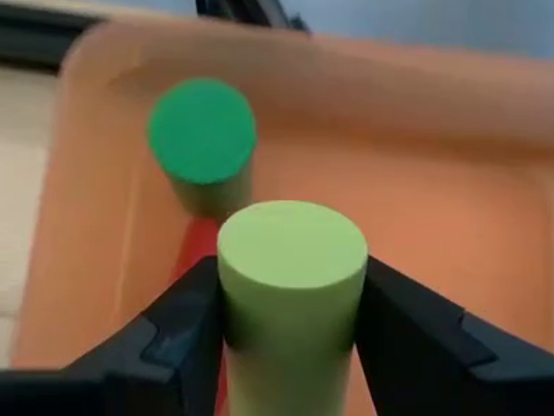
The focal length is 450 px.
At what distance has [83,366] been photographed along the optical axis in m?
0.060

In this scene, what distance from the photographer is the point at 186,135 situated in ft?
0.355

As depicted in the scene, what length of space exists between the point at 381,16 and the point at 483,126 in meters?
0.065

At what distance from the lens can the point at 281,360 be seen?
0.292 ft

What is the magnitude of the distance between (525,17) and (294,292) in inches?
6.94

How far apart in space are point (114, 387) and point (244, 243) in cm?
5.0

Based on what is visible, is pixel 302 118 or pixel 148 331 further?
pixel 302 118

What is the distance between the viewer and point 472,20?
0.191 m

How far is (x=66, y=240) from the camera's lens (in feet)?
0.542

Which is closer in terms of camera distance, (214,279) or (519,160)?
(214,279)

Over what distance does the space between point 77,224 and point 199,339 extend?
0.111 m

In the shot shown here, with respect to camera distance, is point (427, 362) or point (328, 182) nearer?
point (427, 362)

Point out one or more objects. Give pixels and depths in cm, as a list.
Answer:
- darker green cylinder (199, 137): 10.8 cm
- pale green cylinder (290, 283): 8.0 cm

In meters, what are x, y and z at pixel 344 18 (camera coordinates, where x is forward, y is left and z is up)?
(0.186, -0.027, 0.077)

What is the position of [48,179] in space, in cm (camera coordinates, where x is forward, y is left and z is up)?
(16.7, 8.8, 1.1)

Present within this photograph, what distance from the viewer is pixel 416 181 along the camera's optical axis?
0.176 metres

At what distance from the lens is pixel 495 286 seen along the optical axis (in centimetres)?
17.3

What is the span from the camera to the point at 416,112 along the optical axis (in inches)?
5.99
